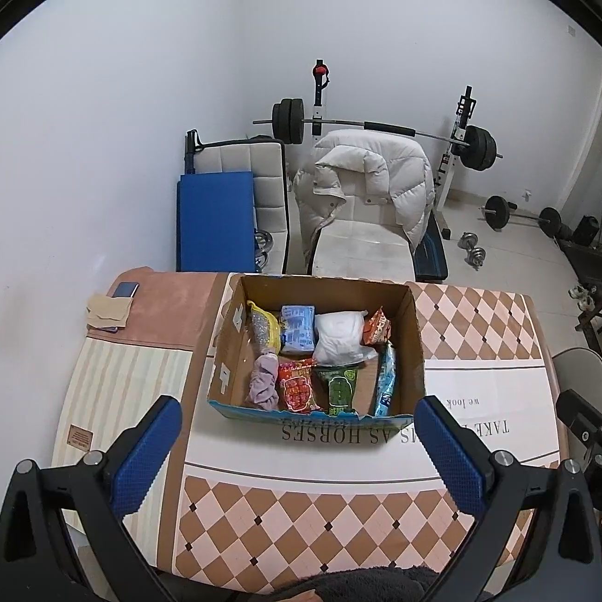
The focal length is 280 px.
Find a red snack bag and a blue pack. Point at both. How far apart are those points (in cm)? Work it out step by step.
Red snack bag: at (296, 387), depth ≈ 47.8 cm
Blue pack: at (296, 329), depth ≈ 54.5 cm
Difference in the image plane ≈ 9.6 cm
Depth difference = 54.5 - 47.8 = 6.7 cm
Total distance = √(difference in the image plane² + depth difference²) = √(9.6² + 6.7²) = 11.7 cm
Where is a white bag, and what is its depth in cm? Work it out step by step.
Position in the image: (338, 336)
Edge pixels: (339, 312), (345, 364)
Size in pixels = √((345 - 339)² + (364 - 312)²) = 52 px
Physical size ≈ 10.2 cm
Depth = focal length · physical size / size in pixels = 280 · 10.2 / 52 = 54.9 cm
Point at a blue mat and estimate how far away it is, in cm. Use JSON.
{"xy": [213, 218], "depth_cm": 100.1}
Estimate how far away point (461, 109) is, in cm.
125.7
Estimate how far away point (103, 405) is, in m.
0.495
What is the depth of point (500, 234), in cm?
184.8
